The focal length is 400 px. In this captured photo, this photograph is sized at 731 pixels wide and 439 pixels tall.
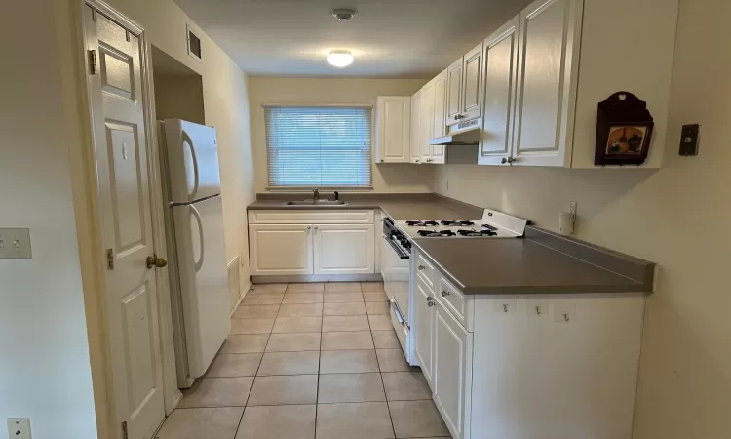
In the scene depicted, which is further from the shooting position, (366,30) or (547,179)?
(366,30)

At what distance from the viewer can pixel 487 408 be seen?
1644 mm

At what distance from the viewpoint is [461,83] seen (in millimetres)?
2740

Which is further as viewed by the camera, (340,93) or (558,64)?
(340,93)

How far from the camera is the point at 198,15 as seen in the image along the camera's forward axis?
2.62m

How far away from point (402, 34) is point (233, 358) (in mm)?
2709

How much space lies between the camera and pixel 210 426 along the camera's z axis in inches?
84.4

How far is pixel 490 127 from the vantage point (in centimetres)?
223

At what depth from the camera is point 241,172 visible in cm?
409

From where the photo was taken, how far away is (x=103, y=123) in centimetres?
163

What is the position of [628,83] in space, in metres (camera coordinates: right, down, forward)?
(0.96, -0.50, 1.45)

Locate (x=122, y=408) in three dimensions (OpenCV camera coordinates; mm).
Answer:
(-1085, 842, 1770)

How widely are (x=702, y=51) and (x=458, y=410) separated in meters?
1.61

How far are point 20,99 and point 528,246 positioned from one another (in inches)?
94.7

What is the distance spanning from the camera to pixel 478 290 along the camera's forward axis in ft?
5.13

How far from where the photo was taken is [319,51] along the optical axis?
138 inches

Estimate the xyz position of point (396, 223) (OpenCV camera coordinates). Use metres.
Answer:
(0.24, 0.03, 3.13)

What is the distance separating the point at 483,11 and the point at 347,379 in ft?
8.30

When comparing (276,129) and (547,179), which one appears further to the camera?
(276,129)

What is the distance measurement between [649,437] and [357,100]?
13.5 feet

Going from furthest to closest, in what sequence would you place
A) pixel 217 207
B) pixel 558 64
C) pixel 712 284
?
pixel 217 207, pixel 558 64, pixel 712 284

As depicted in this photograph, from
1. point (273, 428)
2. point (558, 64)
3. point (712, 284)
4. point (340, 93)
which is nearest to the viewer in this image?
point (712, 284)

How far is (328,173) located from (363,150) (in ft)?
1.66
